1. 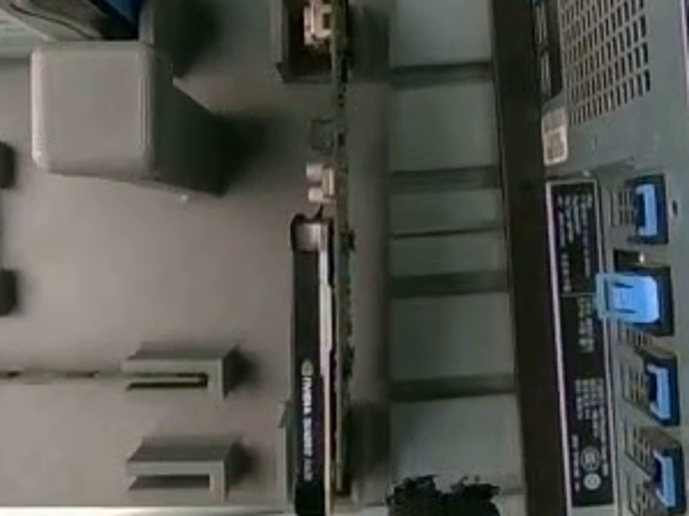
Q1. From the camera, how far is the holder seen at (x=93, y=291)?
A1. 34.6 centimetres.

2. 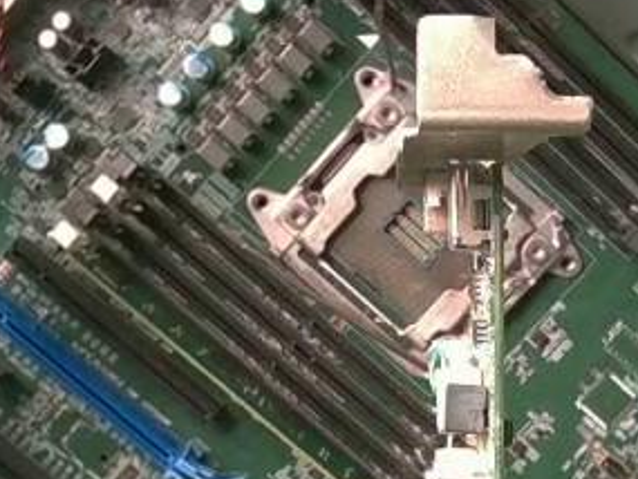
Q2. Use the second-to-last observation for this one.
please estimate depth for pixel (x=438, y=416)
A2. 34.8 centimetres.

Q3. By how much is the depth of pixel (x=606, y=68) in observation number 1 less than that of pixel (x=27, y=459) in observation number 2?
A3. 8.2 centimetres.

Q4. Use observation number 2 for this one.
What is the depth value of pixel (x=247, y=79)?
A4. 30.9 centimetres.

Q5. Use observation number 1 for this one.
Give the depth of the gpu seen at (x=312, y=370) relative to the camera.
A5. 26.9 centimetres.

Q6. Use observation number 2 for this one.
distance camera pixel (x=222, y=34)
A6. 30.6 centimetres.

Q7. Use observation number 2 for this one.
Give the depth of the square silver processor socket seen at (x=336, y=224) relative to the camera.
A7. 30.5 centimetres.

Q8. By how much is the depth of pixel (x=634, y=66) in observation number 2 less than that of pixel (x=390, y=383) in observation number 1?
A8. 4.9 centimetres.

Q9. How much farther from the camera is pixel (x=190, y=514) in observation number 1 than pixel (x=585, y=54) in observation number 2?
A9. 5.1 centimetres.

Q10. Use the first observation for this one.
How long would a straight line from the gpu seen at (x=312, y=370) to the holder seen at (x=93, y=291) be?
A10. 11.6 centimetres.

